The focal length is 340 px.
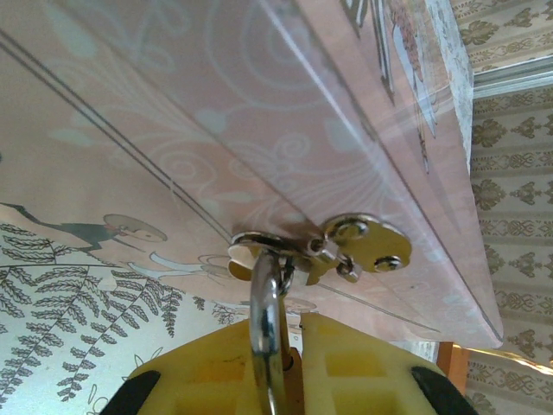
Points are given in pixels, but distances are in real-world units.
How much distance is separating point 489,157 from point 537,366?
0.421 metres

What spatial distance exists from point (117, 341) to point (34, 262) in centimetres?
4.6

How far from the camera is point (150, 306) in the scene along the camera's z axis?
149mm

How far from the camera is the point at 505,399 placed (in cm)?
59.4

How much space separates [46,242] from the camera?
0.389ft

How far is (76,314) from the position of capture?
0.412 feet

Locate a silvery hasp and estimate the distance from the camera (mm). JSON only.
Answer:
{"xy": [367, 241], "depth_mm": 69}

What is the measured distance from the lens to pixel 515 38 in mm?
643

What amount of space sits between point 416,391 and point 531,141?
80.9 cm

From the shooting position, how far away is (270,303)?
6.0cm

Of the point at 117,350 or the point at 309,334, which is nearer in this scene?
the point at 309,334

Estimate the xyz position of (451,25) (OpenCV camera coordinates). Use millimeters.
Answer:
(298, -316, 577)

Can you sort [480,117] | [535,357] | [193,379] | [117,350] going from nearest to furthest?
[193,379], [117,350], [535,357], [480,117]

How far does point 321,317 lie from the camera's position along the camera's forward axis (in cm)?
8.7

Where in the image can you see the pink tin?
(259, 104)

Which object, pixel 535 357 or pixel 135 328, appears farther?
pixel 535 357

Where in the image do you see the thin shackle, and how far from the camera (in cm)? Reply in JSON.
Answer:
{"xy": [266, 321], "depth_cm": 5.9}

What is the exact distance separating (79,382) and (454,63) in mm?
686

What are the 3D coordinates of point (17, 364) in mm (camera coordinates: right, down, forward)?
(-88, 52, 112)

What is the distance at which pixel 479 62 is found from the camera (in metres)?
0.717
